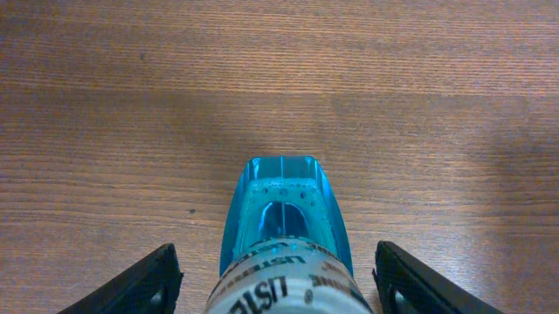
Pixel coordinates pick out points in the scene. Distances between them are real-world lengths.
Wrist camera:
The straight-line distance between point (420,208) and point (178,40) is 9.1 inches.
The camera is separated from point (520,282) by 8.0 inches.
When point (401,267) and point (367,39) are compared by distance to the camera, the closer is point (401,267).
The straight-line distance between point (131,242) and point (520,282) is 11.2 inches.
The z-distance from the camera to point (131,242) is 8.3 inches.
